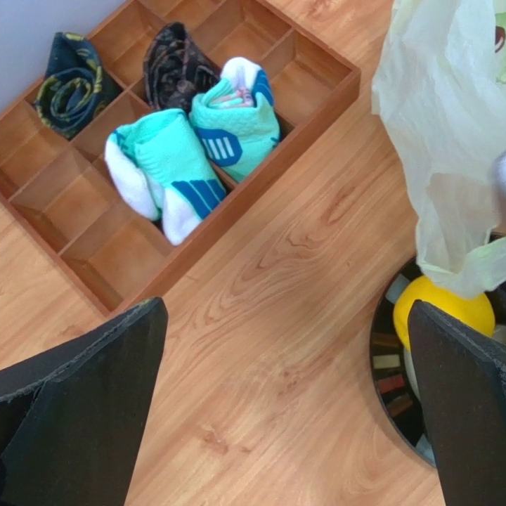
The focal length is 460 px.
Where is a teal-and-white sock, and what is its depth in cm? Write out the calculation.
Pixel: (156, 141)
Opposite edges: (137, 121), (192, 230)
Apparent size = sqrt((192 - 137)^2 + (230 - 121)^2) = 122 px
True size ≈ 11.3 cm
Distance = focal length * true size / apparent size = 460 * 11.3 / 122 = 42.6 cm
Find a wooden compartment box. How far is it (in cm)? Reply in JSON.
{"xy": [43, 171], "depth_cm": 46.7}
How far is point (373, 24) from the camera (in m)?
0.525
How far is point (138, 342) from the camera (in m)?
0.121
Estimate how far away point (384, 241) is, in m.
0.460
